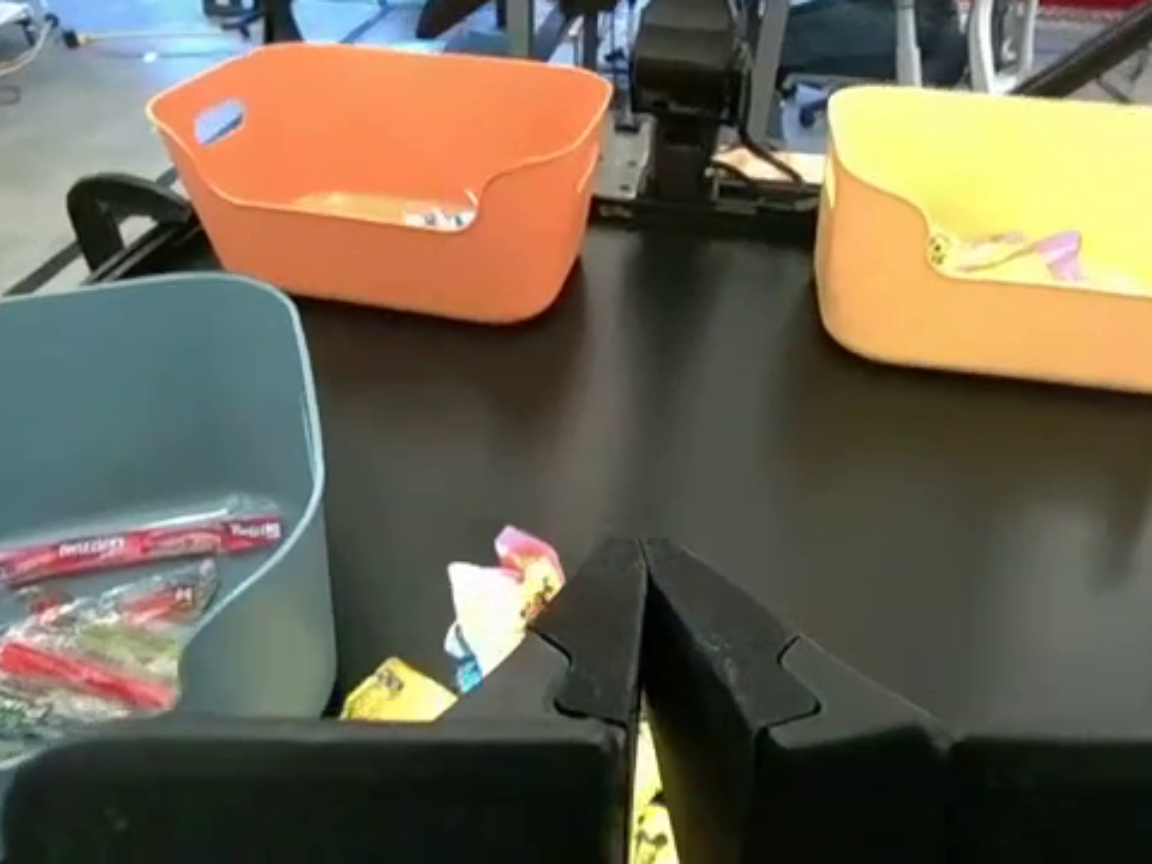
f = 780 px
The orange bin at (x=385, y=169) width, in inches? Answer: 10.4 in.
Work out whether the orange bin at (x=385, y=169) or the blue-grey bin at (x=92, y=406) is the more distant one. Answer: The orange bin.
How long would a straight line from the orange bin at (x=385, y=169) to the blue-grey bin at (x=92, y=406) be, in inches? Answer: 14.0 in.
